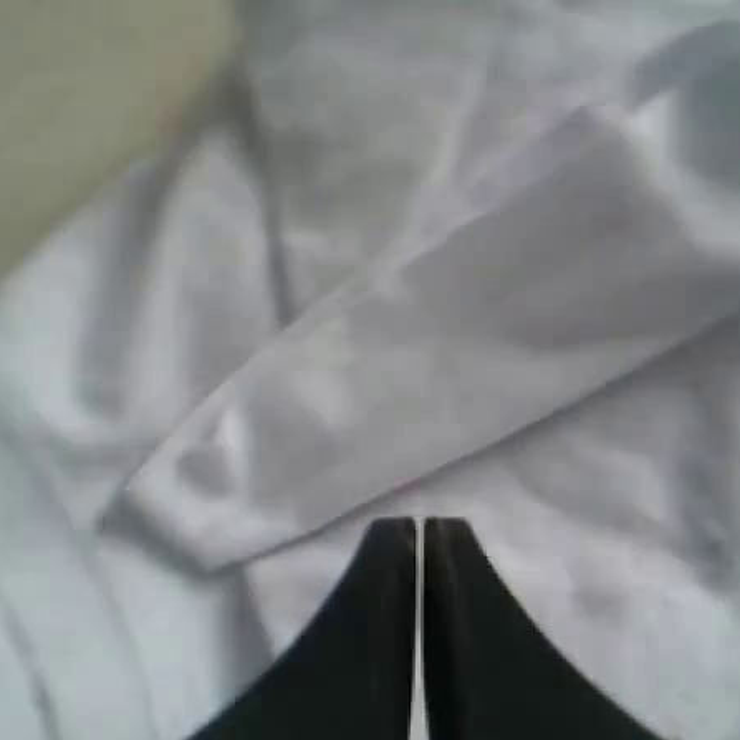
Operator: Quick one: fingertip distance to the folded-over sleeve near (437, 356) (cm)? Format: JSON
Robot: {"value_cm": 8.5}
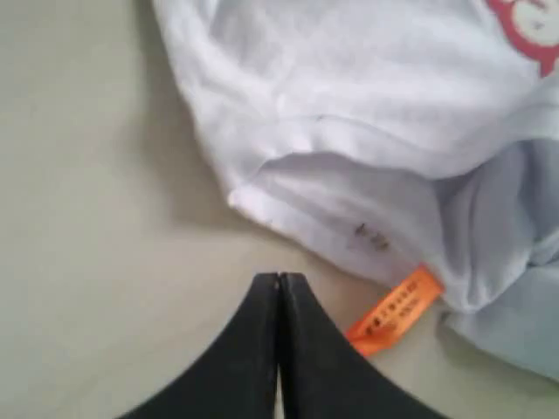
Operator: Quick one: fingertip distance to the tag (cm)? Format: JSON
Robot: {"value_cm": 6.4}
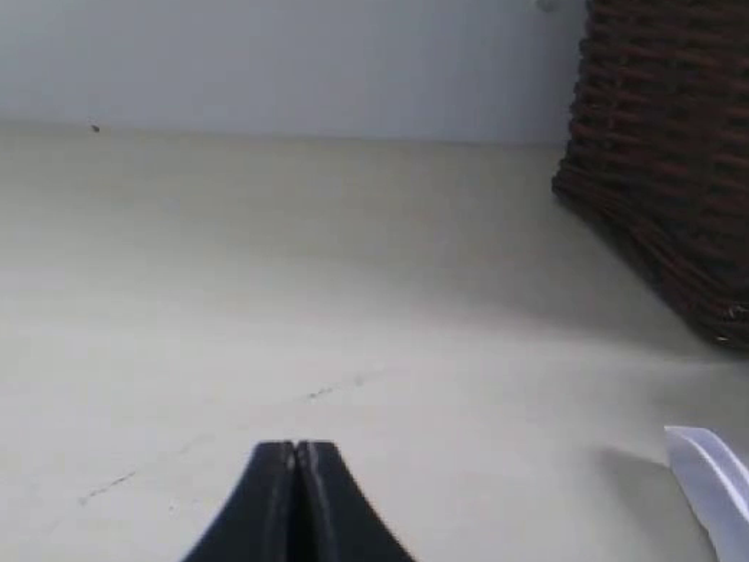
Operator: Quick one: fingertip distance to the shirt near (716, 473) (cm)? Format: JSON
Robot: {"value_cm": 28.1}
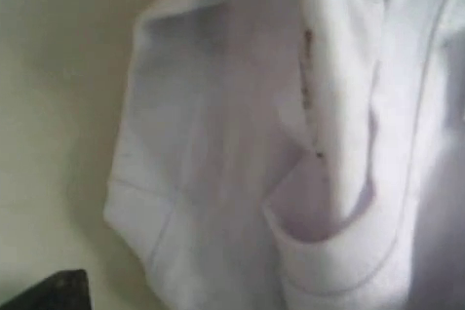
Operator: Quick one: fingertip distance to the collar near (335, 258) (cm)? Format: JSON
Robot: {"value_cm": 2.1}
